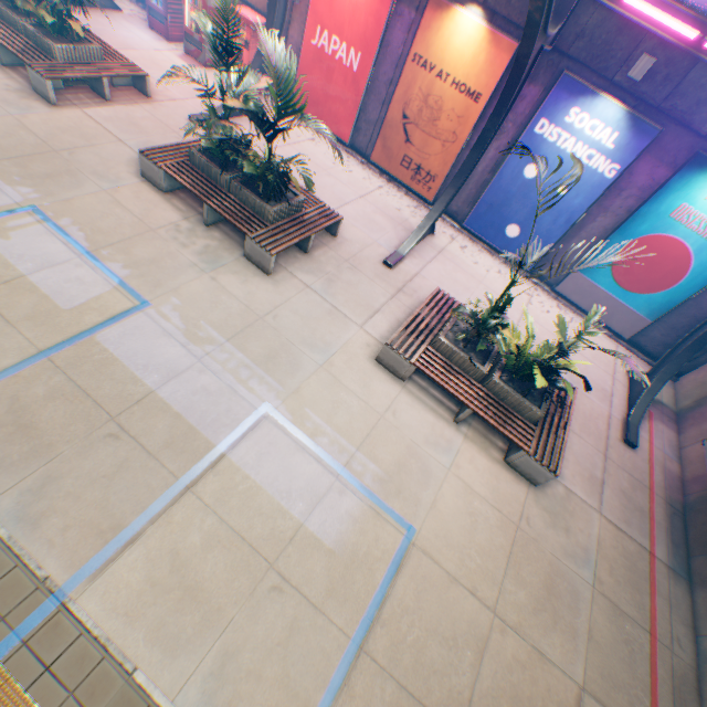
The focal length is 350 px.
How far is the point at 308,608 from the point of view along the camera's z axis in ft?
14.7

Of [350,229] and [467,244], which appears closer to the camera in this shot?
[350,229]

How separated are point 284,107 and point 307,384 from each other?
16.9 feet

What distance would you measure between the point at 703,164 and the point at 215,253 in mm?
11104

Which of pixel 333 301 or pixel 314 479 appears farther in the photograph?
pixel 333 301

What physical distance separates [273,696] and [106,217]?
8.36m

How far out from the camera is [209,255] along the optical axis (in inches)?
293

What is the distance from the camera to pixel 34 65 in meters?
8.26

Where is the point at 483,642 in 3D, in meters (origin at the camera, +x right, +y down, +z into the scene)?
(1.81, 4.03, 4.93)

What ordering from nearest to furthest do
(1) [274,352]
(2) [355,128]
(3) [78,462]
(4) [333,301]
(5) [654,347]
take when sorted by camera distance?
(3) [78,462] < (1) [274,352] < (4) [333,301] < (5) [654,347] < (2) [355,128]

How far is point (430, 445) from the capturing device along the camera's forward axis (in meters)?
6.54

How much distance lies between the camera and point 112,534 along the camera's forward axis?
4266mm

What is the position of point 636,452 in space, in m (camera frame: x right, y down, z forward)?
(6.72, 2.34, 8.38)

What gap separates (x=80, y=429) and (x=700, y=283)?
13783mm

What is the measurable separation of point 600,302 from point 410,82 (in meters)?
8.60

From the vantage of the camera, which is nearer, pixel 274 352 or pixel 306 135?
pixel 274 352

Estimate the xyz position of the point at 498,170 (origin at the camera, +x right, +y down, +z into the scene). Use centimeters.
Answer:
(422, -531, 1027)

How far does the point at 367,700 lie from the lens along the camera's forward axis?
4164 millimetres

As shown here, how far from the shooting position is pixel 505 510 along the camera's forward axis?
20.6 ft

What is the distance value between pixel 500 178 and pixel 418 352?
685cm

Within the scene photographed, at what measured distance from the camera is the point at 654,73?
7.76 metres

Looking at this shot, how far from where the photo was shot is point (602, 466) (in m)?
7.72

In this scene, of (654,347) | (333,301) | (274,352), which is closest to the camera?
(274,352)
